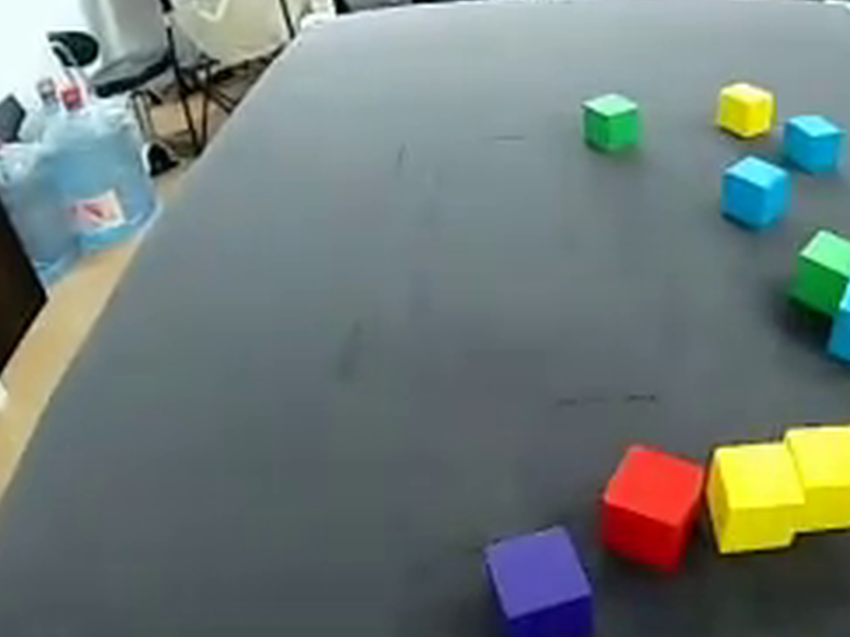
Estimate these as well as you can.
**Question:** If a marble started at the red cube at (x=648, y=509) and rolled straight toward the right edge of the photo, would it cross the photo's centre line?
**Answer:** no

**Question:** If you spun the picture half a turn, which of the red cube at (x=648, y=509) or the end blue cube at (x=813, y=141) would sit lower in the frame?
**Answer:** the end blue cube

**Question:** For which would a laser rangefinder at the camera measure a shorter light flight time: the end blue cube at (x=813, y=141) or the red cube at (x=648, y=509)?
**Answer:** the red cube

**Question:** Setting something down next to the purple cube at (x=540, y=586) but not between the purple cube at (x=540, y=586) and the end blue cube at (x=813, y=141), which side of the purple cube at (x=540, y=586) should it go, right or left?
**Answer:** left

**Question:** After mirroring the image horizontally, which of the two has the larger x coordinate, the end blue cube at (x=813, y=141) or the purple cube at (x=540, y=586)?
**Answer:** the purple cube

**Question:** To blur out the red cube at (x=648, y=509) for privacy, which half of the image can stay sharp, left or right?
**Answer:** left

